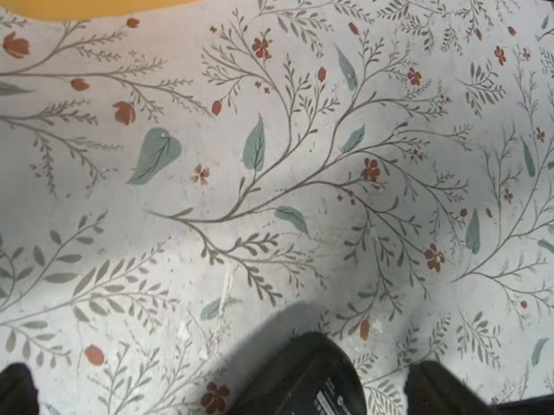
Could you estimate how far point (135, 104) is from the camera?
around 19.2 cm

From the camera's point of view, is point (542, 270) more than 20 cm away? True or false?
true

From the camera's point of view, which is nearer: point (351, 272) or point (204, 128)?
point (204, 128)

